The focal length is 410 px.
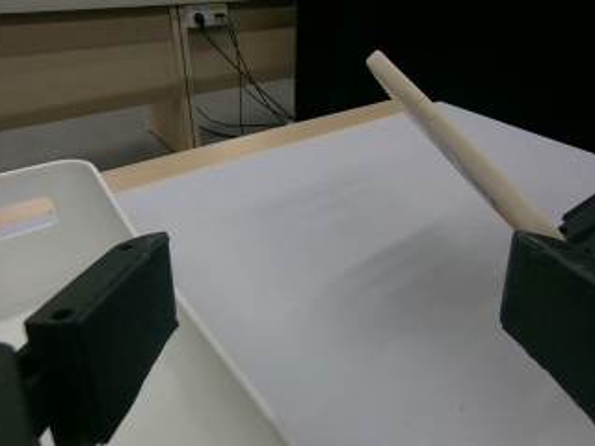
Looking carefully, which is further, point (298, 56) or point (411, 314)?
point (298, 56)

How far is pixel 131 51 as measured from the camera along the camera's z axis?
4.720 ft

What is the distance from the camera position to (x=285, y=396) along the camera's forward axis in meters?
0.238

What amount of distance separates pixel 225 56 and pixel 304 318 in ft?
4.903

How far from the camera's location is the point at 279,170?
18.43 inches

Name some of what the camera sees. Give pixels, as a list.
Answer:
- slot handle (21, 216)

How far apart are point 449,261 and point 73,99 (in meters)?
1.474

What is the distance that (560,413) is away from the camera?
0.233 m

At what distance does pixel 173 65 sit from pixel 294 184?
4.359ft

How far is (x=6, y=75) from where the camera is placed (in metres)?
1.264

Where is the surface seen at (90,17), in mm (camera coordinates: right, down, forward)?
(-671, -667, 1315)

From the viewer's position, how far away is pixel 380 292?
12.25 inches

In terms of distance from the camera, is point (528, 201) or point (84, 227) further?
point (84, 227)

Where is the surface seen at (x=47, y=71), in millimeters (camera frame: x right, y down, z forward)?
(-813, -493, 1323)

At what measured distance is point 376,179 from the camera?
1.497ft

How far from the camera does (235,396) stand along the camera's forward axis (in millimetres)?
150

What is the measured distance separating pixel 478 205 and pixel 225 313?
0.283m

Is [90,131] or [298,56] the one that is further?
[90,131]
